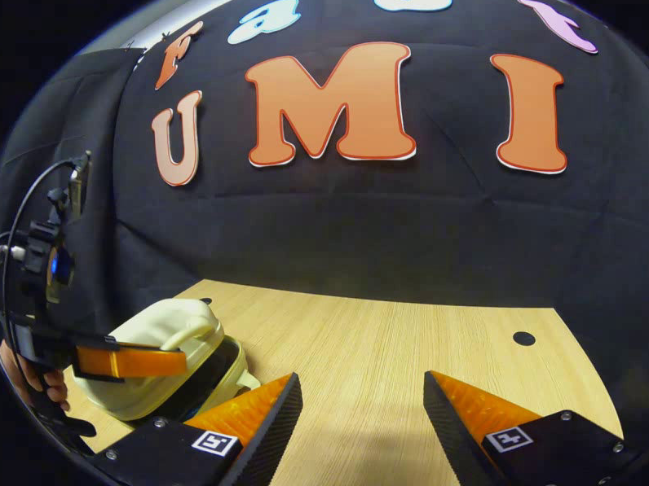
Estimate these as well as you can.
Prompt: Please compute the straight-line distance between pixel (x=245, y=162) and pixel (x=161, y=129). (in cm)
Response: roughly 38.0 centimetres

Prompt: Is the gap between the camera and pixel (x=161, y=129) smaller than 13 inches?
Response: no

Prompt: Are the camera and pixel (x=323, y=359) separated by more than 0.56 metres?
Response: no

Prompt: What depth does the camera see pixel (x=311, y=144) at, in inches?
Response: Somewhere near 19.2 inches.

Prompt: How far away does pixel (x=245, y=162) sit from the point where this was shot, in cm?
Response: It's roughly 56.0 centimetres from the lens.

